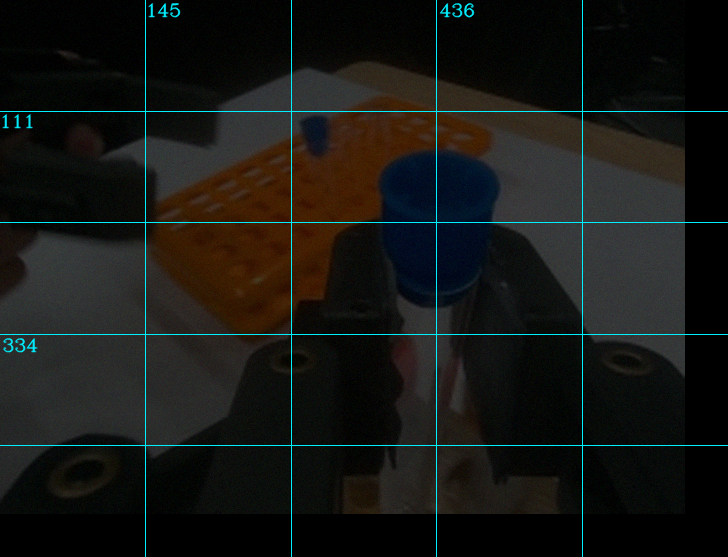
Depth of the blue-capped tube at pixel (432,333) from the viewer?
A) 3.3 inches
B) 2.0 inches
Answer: A) 3.3 inches
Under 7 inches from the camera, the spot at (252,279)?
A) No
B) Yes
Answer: A) No
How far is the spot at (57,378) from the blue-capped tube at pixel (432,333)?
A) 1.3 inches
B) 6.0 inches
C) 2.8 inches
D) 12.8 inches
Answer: D) 12.8 inches
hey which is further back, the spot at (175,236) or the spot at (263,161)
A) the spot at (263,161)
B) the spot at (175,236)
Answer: A) the spot at (263,161)
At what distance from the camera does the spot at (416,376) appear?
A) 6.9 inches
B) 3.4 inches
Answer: B) 3.4 inches
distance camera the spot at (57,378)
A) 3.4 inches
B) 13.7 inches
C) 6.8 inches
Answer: B) 13.7 inches
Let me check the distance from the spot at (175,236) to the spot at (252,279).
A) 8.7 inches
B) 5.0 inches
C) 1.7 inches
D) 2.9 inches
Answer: D) 2.9 inches
